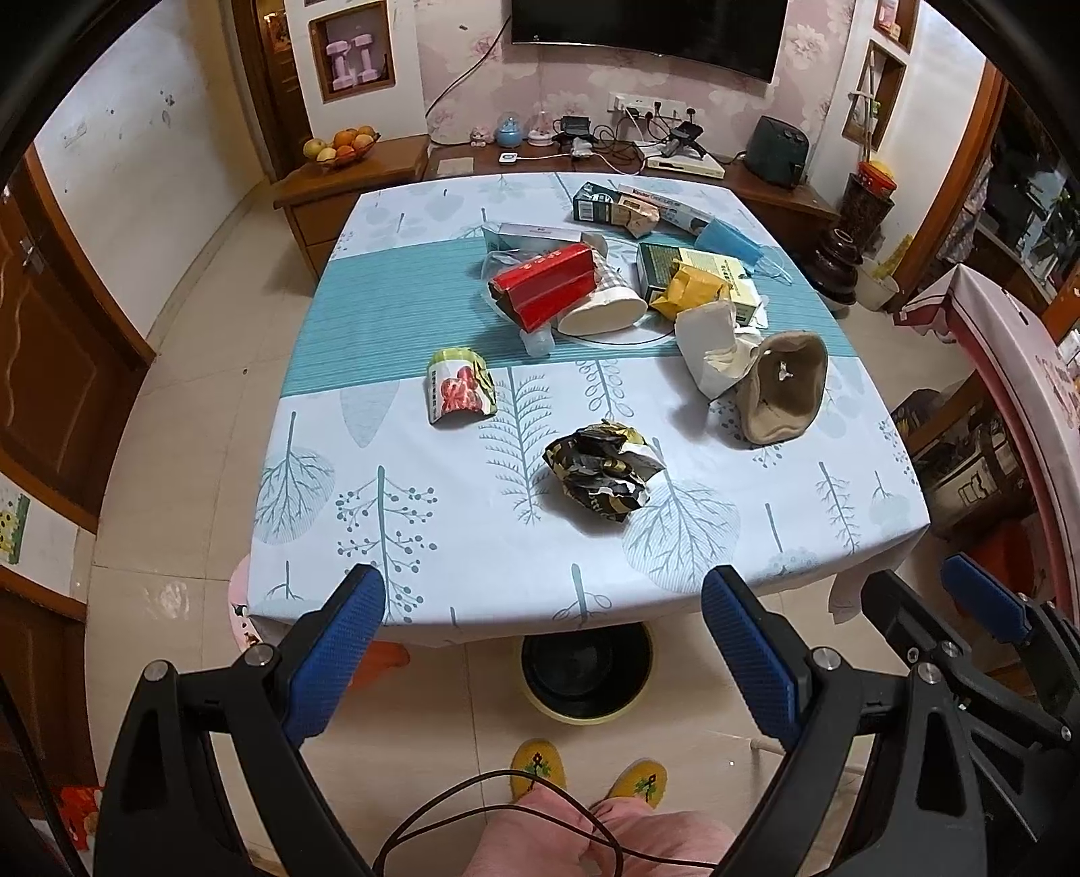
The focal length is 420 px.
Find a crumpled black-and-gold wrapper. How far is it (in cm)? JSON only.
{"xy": [602, 471], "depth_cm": 27.7}
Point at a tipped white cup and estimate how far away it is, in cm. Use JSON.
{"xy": [601, 314], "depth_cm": 36.4}
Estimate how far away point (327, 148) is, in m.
0.958
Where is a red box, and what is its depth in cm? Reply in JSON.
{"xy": [543, 284], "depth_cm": 32.2}
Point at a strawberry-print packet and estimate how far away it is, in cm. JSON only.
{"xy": [459, 388], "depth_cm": 32.4}
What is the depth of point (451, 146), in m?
1.318
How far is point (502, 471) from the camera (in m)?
0.317
